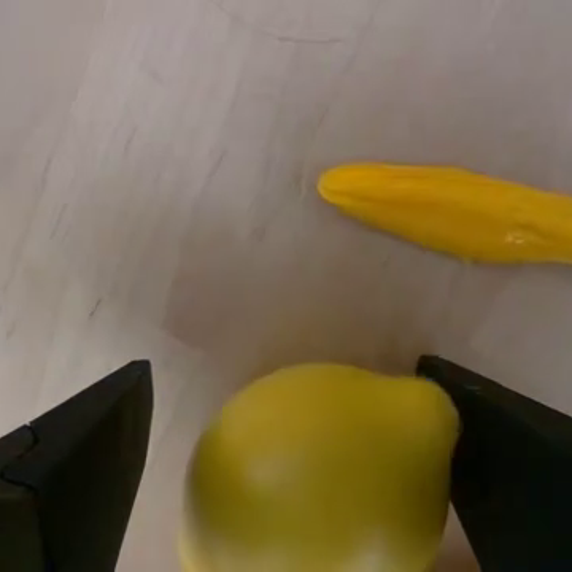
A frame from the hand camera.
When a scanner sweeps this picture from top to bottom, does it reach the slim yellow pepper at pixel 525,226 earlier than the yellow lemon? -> Yes.
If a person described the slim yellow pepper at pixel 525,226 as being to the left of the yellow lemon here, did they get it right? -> No.
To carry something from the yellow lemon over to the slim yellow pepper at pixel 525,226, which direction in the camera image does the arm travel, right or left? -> Right.
